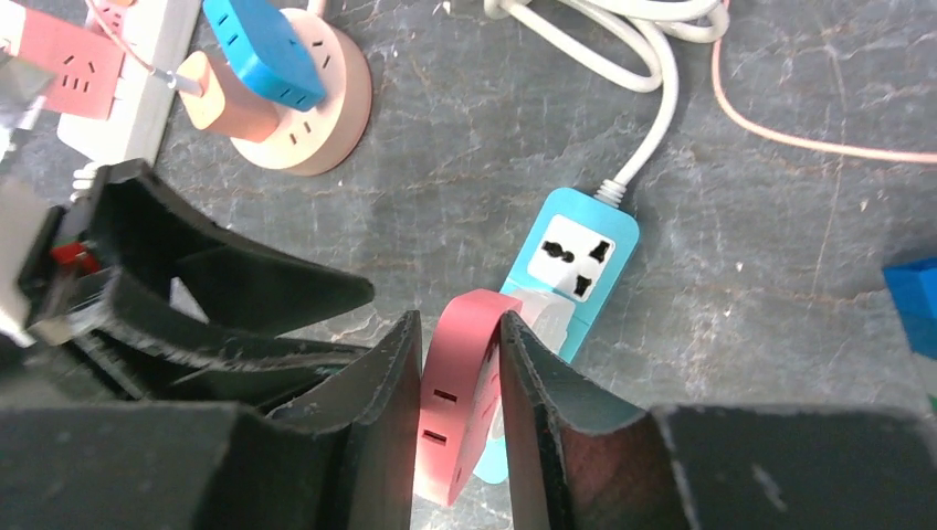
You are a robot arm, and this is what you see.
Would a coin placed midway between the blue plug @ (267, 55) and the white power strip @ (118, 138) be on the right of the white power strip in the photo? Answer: Yes
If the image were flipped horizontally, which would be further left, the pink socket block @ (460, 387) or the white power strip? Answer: The pink socket block
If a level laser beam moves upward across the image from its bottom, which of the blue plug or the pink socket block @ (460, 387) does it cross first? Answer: The pink socket block
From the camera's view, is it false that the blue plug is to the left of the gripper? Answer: No
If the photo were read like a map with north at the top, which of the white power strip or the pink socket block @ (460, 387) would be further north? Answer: The white power strip
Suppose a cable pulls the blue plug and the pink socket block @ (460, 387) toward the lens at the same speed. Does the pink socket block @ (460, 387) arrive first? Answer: Yes
